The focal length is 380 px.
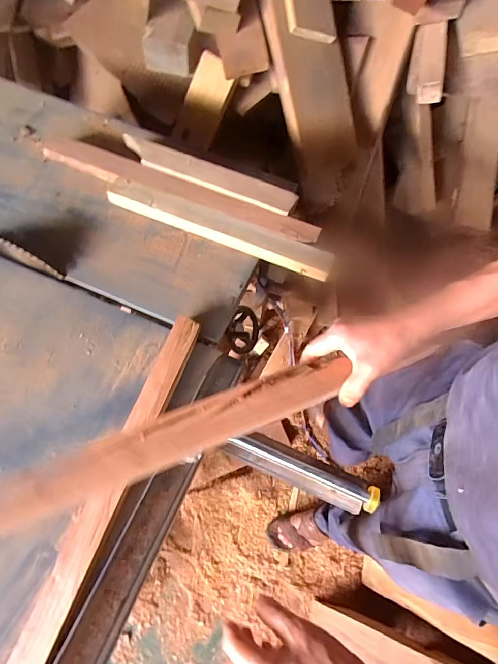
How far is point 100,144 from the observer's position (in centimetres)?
83.3

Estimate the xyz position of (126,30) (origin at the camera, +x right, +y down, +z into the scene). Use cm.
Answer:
(-34.1, -83.7, 105.4)

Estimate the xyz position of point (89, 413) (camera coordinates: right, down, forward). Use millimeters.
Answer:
(-251, 128, 598)

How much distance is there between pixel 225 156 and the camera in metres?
1.223

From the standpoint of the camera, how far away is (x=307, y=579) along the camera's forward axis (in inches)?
43.84

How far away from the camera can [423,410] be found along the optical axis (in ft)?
1.581

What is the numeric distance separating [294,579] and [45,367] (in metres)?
0.955

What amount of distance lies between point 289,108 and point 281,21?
0.184 meters

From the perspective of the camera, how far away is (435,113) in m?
1.143

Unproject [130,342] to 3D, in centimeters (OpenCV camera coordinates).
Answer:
(-20.0, 1.9, 64.4)

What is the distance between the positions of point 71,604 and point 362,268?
3.557 ft

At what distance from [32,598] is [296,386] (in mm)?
438

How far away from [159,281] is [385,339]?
42.8cm

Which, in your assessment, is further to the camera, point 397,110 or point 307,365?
point 397,110

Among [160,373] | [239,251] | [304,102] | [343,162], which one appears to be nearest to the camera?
[160,373]

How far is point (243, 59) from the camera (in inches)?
39.54

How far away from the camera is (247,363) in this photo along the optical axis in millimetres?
1327

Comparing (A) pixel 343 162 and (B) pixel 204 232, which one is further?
(A) pixel 343 162

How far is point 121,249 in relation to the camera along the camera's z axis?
2.395 feet

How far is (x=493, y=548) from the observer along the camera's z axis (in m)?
0.288

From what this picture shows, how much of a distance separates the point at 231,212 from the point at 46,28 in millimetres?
1031

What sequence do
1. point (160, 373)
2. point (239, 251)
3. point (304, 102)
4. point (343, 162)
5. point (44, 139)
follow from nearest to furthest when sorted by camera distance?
point (160, 373) < point (239, 251) < point (44, 139) < point (304, 102) < point (343, 162)
